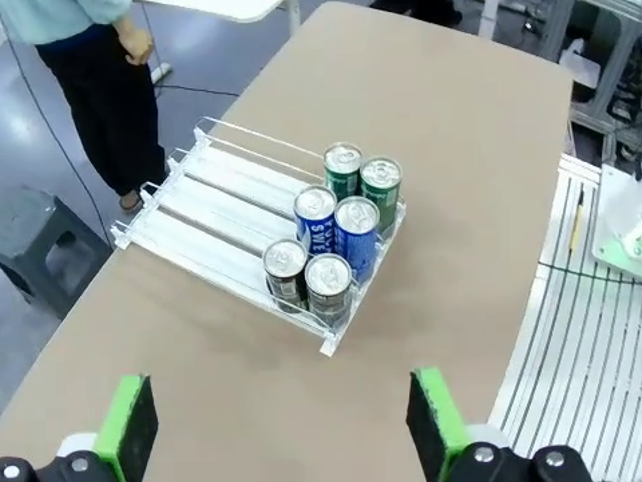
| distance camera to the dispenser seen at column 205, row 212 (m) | 0.7 |
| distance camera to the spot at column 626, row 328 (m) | 0.7 |
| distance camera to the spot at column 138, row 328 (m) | 0.6 |
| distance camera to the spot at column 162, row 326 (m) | 0.6 |
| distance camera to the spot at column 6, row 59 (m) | 2.5 |
